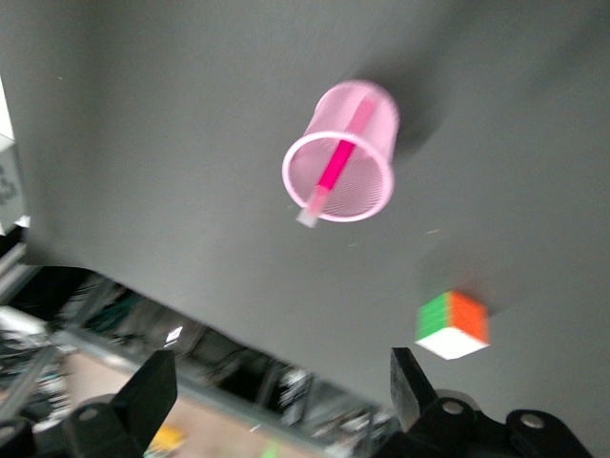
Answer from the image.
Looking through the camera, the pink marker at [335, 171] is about 31.9 centimeters away.
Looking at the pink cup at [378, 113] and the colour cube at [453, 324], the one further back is the colour cube.
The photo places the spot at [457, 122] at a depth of 34.0 centimeters.
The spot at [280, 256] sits 54.5 centimeters from the camera.
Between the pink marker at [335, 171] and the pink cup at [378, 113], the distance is 6.1 centimeters.
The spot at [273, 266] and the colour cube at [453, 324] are 26.7 centimeters apart.
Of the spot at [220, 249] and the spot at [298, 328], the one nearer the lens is the spot at [220, 249].
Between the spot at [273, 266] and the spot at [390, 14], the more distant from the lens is the spot at [273, 266].
